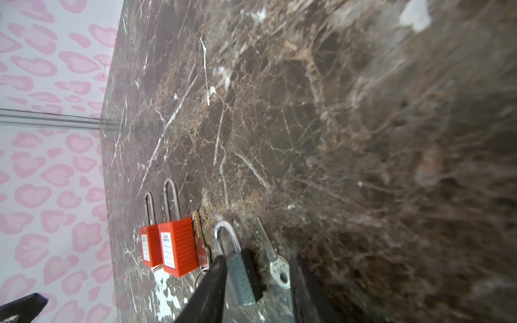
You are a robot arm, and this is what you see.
<question>hmm, the small key located at column 276, row 267... left of my hand or right?</question>
<answer>right</answer>
<question>End effector frame, image vertical: up or down toward the small key located at column 276, row 267?</question>
<answer>down</answer>
